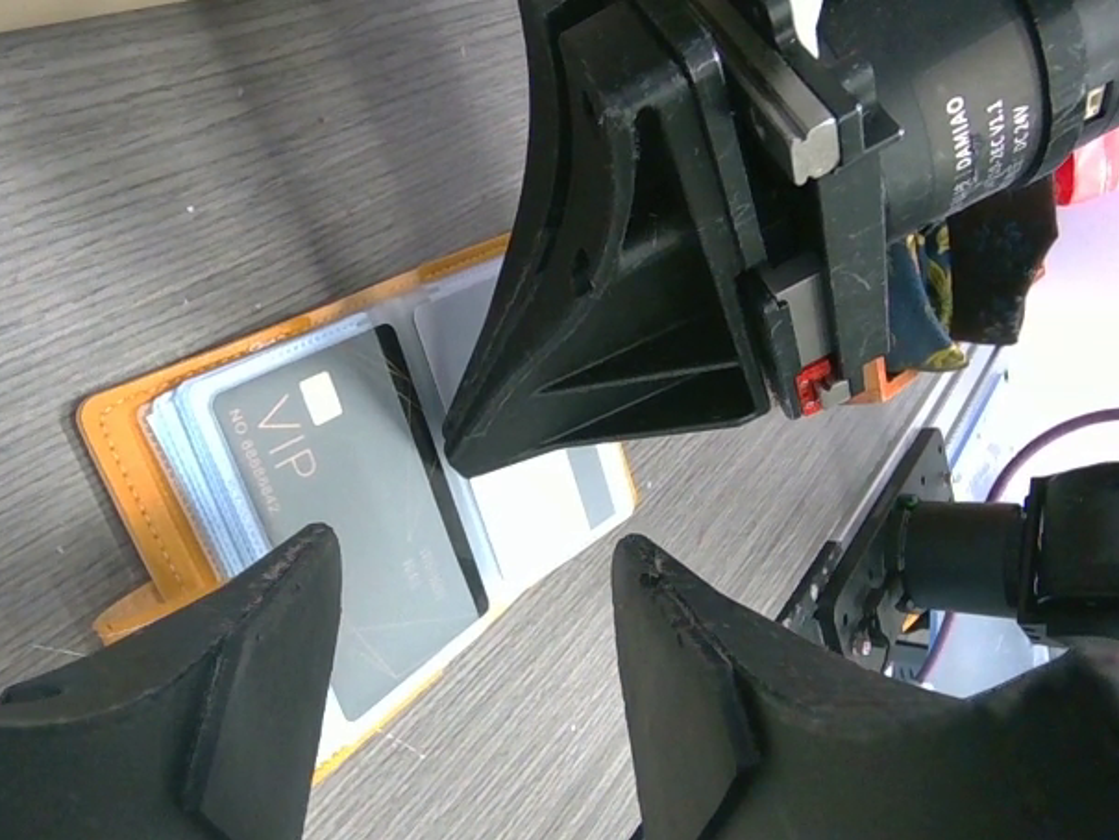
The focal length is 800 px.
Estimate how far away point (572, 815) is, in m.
0.268
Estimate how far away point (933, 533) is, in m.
0.434
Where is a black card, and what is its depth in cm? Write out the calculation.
Location: (320, 424)
Opposite edges: (298, 361), (427, 660)
Apparent span = √((427 - 298)² + (660 - 361)²) = 326 px
Physical span ≈ 8.4 cm
Depth = focal length · physical span / apparent span = 800 · 8.4 / 326 = 20.6 cm
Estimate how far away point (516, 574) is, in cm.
23.2
